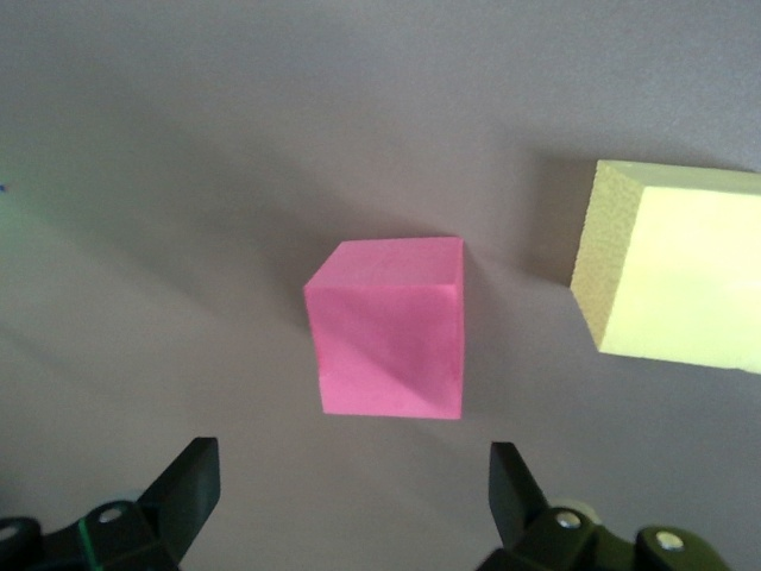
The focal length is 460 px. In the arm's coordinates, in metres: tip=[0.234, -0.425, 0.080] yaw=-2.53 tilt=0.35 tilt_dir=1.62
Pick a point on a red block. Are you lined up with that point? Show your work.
Red block: at (389, 328)
Going straight down, the gripper lands at: (373, 412)
Error right in the image ~ 0.007 m
Error up in the image ~ 0.040 m
Image right, in the arm's axes = (cos(yaw), sin(yaw)) = (cos(-2.53), sin(-2.53)) = (-0.819, -0.574)
Image up, in the arm's axes = (-sin(yaw), cos(yaw)) = (0.574, -0.819)
Move = error right * image right + error up * image up = 0.007 * (-0.819, -0.574) + 0.040 * (0.574, -0.819) = (0.017, -0.037) m
New position = tip + move = (0.234, -0.425) + (0.017, -0.037) = (0.251, -0.462) m
Distance to move = sqrt(0.017**2 + (-0.037)**2) = 0.041 m
Lined up (within 0.02 m)? 0.041 >= 0.02, so no
